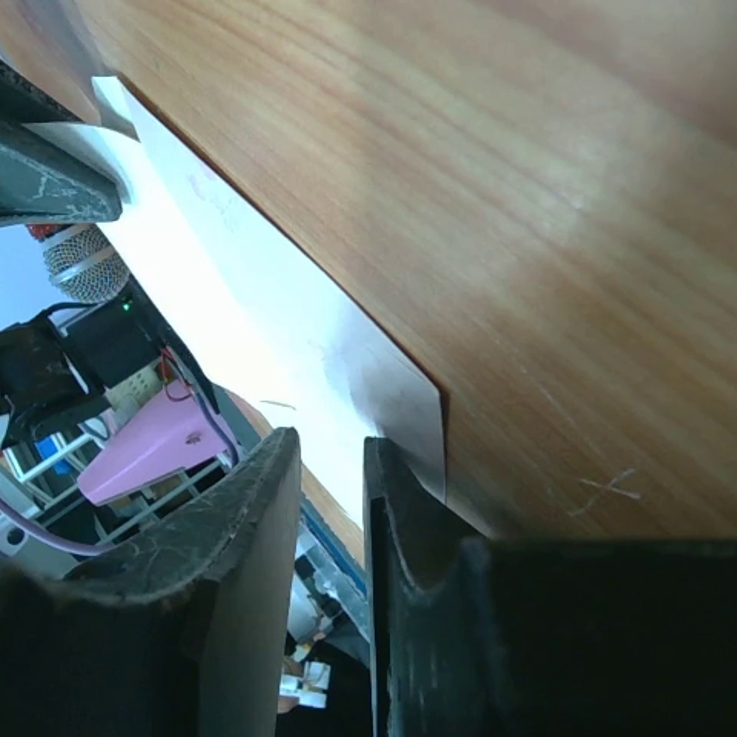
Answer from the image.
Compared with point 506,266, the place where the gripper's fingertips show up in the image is lower.
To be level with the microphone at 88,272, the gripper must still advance 21.5 centimetres.
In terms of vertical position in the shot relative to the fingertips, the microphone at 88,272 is further up.
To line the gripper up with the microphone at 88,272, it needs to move 15.7 centimetres left.
